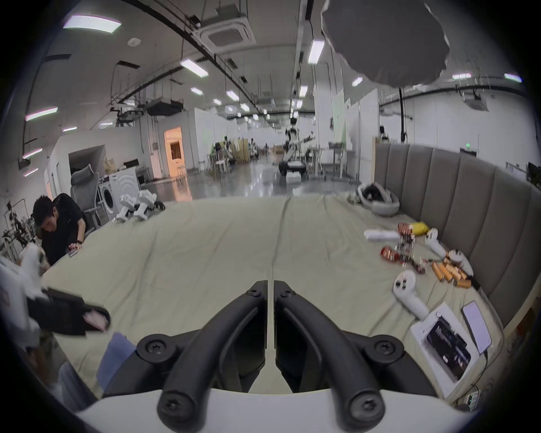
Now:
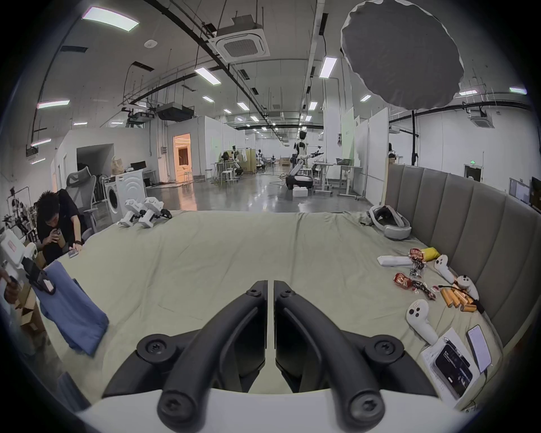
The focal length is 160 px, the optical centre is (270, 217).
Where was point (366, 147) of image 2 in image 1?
[358, 130]
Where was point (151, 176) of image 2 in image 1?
[144, 173]
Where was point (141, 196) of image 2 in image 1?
[135, 191]
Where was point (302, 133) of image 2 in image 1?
[293, 119]
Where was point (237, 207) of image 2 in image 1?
[232, 196]
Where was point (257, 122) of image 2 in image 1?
[248, 111]
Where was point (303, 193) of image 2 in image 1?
[297, 179]
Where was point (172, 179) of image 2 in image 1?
[166, 174]
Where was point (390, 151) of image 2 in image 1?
[383, 134]
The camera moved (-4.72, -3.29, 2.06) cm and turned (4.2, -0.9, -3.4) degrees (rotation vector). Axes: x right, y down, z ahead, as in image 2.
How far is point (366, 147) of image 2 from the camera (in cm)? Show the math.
Same point in image 1: (358, 130)
Lens distortion: too large to triangulate
Estimated depth ≈ 284.0 cm
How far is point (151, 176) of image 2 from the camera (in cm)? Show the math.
Same point in image 1: (144, 173)
Lens distortion: too large to triangulate
Estimated depth ≈ 598.9 cm
